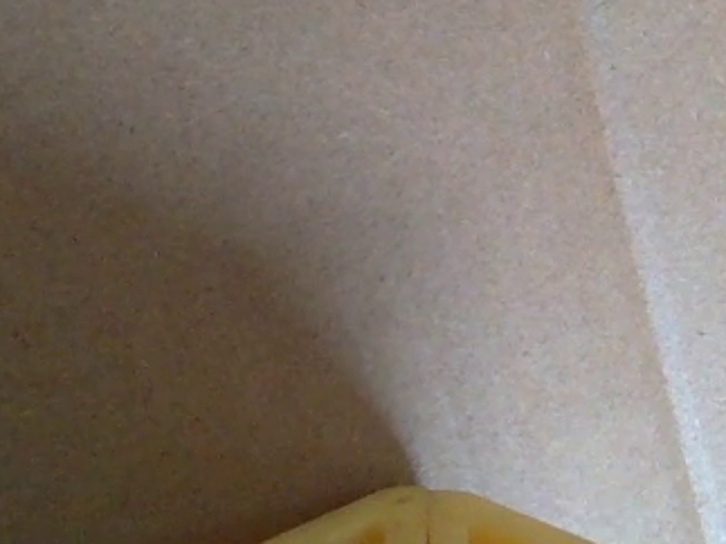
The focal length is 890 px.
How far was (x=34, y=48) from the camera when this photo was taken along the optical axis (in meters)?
0.072

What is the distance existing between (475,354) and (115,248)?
0.134 ft

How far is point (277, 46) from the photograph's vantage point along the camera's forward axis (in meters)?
0.081

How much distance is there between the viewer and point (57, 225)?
3.00 inches

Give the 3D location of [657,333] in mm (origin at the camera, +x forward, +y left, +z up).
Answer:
(110, -37, -8)

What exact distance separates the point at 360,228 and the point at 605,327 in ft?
0.118

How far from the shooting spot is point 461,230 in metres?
0.094

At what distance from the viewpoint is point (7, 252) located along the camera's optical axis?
75 mm

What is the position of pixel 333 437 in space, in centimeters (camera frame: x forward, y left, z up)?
(9.3, 0.3, -1.7)

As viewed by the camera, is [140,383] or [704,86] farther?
[704,86]

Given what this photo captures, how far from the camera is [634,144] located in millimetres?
103

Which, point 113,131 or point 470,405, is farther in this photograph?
point 470,405

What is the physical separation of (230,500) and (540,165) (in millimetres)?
48

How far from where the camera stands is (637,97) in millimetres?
102

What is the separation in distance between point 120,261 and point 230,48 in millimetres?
21

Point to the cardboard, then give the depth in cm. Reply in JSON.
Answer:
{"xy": [255, 118], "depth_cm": 8.2}

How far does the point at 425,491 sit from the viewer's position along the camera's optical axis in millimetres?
92
